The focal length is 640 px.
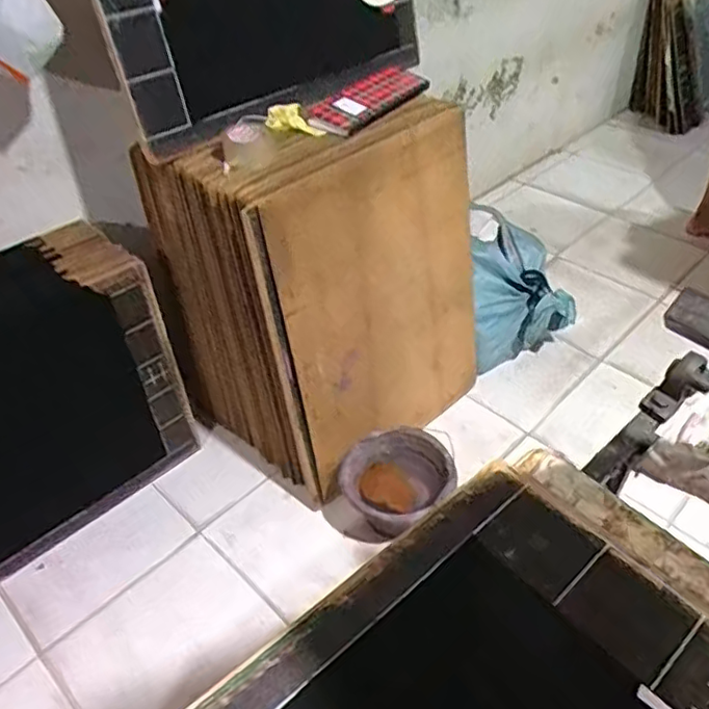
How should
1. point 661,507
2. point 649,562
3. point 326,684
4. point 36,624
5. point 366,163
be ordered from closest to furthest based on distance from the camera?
point 326,684 → point 649,562 → point 366,163 → point 36,624 → point 661,507

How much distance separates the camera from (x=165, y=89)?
1.14 meters

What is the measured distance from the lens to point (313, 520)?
5.147 ft

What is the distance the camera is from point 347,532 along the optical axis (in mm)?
1561

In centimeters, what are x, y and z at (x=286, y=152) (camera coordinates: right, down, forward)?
(-13.3, -39.6, 124.9)

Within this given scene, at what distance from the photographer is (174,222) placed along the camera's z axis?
4.350ft

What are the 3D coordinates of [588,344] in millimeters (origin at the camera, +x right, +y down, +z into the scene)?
(726, -31, 1975)

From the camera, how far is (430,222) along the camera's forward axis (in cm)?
145.0

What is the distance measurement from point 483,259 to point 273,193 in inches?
34.73

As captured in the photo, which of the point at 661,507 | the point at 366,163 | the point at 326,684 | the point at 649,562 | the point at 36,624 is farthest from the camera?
the point at 661,507

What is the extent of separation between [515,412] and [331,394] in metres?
0.65

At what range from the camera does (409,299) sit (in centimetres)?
150.4

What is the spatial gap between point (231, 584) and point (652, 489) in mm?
1089

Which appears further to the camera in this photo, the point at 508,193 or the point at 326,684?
the point at 508,193

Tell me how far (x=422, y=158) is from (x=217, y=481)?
93.9cm

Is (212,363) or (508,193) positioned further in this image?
(508,193)

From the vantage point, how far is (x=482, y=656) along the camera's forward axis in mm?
564

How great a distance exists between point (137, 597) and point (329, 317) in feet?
2.52

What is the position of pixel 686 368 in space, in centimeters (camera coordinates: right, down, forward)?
(41.6, 1.8, 79.9)

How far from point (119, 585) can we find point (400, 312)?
897mm

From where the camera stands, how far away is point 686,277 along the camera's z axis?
91.80 inches

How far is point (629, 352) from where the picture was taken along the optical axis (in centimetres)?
194.5

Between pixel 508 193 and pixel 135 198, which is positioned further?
pixel 508 193
